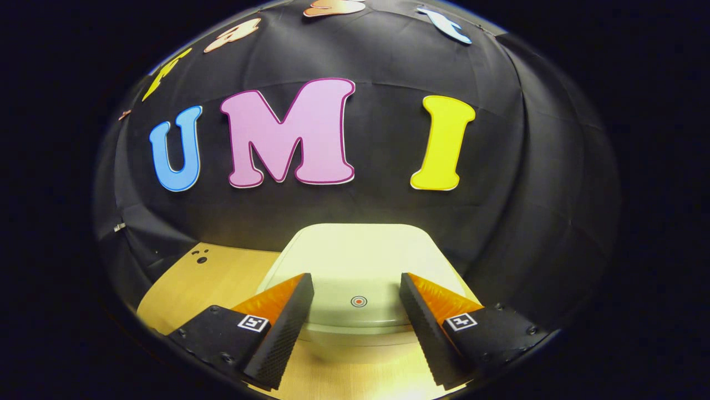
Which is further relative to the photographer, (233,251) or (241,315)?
(233,251)

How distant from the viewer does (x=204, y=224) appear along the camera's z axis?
49.9cm

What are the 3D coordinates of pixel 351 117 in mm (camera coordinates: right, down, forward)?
(-9, -230, 368)

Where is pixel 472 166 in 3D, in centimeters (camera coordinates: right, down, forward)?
(34.7, -12.9, 43.8)

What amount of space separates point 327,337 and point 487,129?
0.629m

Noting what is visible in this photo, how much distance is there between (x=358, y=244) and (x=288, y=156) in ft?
0.992

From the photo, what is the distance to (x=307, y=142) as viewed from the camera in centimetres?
38.7

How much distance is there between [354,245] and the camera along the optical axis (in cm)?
23.7

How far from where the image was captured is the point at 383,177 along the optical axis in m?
0.448

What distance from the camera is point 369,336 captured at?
4.49 inches

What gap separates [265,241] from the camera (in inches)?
22.00

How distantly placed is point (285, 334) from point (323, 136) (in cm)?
41.2

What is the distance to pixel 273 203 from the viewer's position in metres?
0.466

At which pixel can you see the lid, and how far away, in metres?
(360,260), 0.204 metres

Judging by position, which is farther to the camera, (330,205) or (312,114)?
(330,205)

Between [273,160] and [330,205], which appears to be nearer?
[273,160]

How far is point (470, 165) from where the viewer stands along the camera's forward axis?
0.436 metres

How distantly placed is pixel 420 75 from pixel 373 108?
17.1 centimetres
